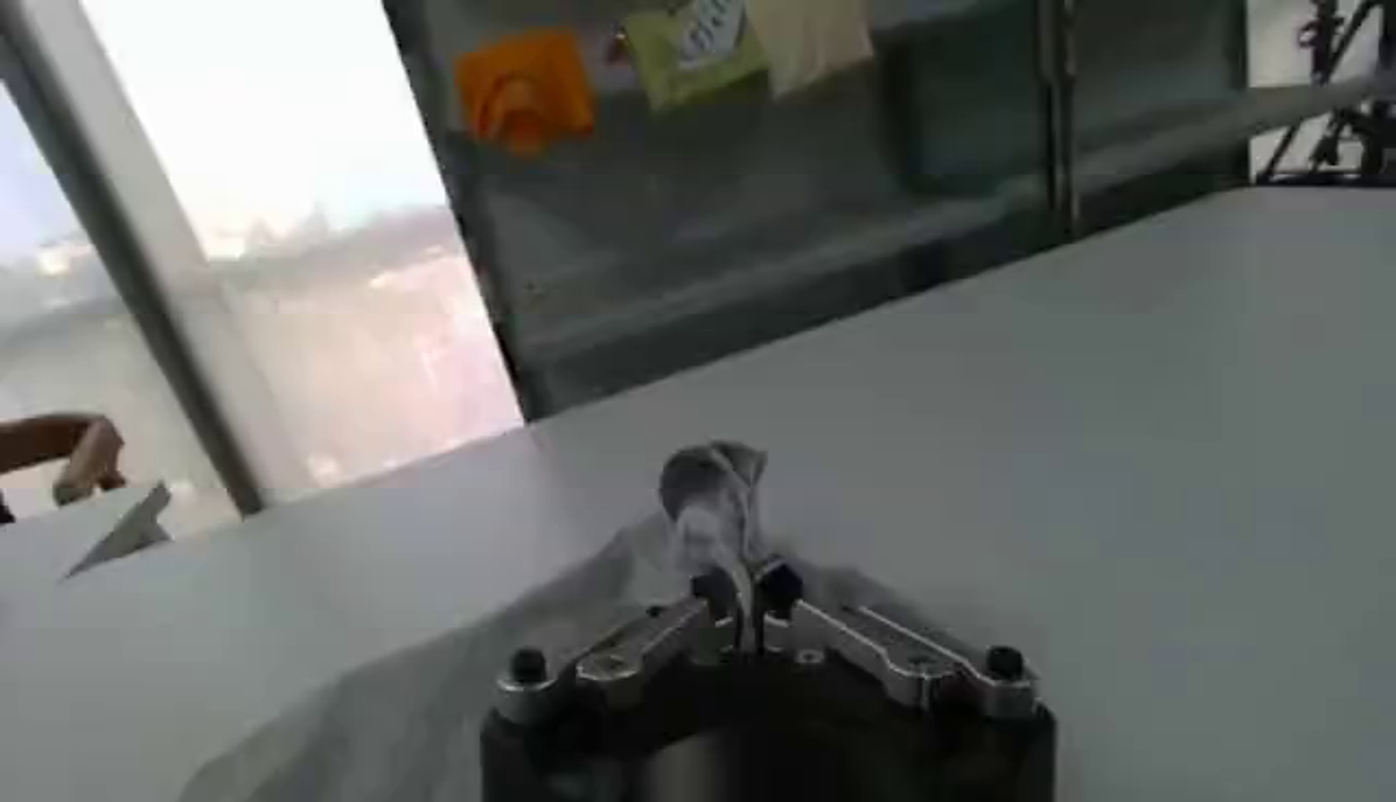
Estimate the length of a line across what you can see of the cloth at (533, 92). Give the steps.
True size ≈ 17.8 cm
Edge pixels: (465, 110), (585, 79)
Size in pixels = √((585 - 465)² + (110 - 79)²) = 124 px
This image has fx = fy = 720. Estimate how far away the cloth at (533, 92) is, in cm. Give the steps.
Distance from the camera = focal length × true size / size in pixels = 720 × 17.8 / 124 = 103.4 cm
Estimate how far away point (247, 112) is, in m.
1.447
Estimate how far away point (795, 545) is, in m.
0.368
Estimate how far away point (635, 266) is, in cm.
145.8
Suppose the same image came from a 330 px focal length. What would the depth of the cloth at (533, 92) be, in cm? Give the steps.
Distance from the camera = focal length × true size / size in pixels = 330 × 17.8 / 124 = 47.4 cm
